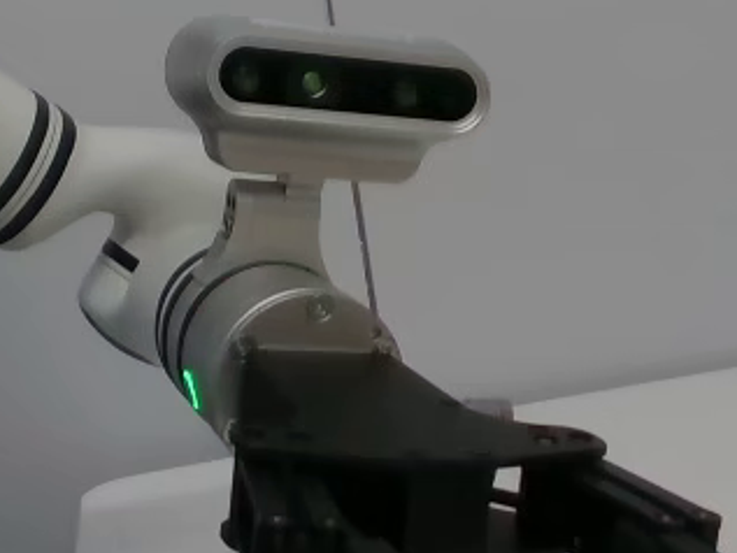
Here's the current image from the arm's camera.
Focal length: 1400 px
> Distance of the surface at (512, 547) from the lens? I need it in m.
around 0.405 m
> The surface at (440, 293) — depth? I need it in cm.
around 87.4 cm
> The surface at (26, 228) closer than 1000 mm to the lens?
yes
